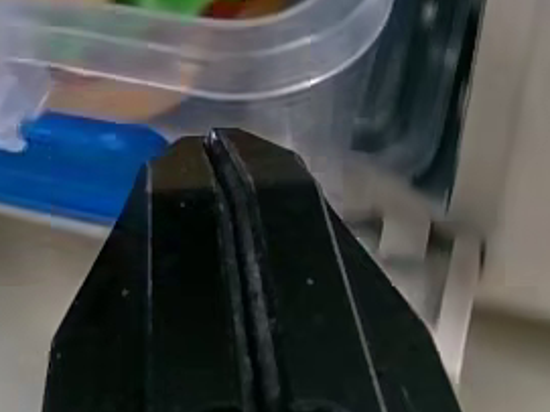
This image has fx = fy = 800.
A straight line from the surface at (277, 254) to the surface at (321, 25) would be 2 inches long.
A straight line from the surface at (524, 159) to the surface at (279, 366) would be 3 inches long.
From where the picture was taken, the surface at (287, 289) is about 3 inches away.
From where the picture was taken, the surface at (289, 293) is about 3 inches away.
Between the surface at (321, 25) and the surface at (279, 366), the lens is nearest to the surface at (279, 366).
